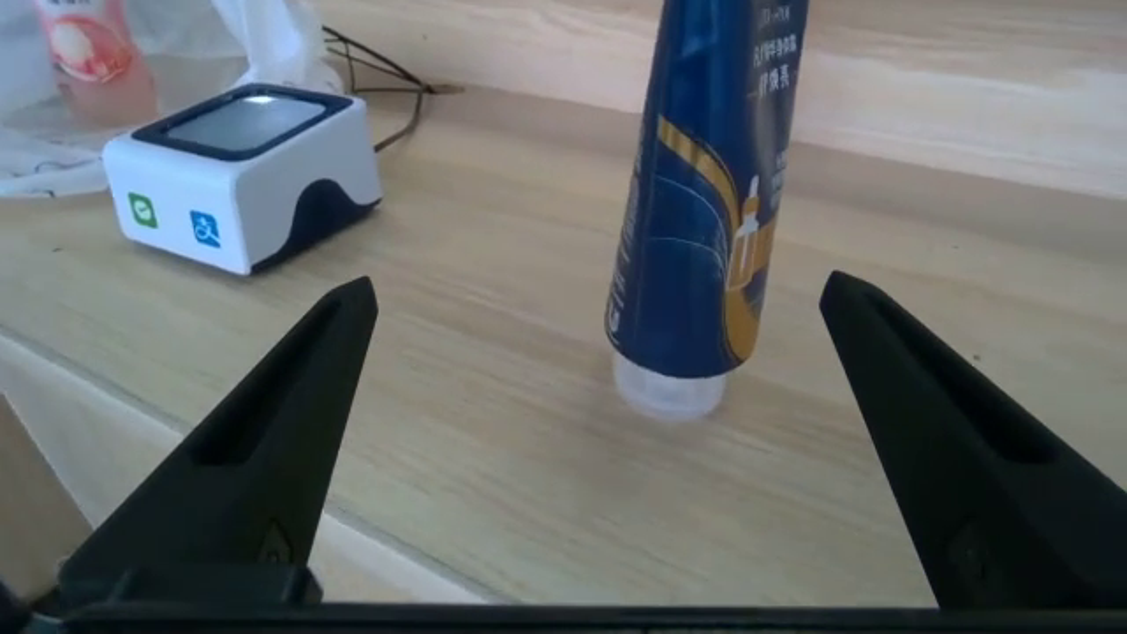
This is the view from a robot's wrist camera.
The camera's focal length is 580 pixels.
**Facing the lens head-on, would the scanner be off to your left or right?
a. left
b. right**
b.

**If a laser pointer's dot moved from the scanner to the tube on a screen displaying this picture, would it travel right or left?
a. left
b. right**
b.

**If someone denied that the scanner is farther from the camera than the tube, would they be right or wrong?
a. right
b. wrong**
b.

